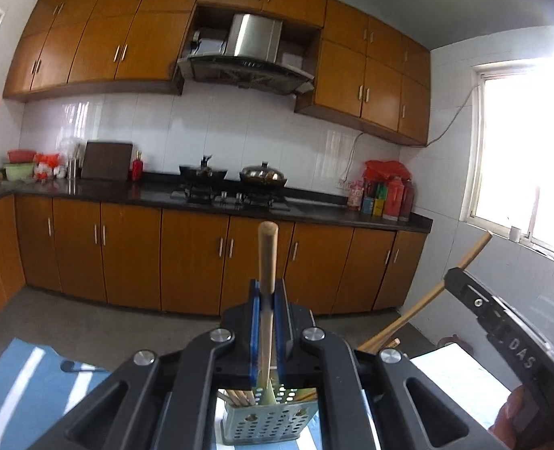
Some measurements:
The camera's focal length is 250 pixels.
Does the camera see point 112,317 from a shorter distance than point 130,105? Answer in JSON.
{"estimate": true}
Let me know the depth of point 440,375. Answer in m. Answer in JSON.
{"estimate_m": 0.5}
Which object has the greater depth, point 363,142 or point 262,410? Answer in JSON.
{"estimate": "point 363,142"}
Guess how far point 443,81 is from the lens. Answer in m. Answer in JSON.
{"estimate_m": 1.5}
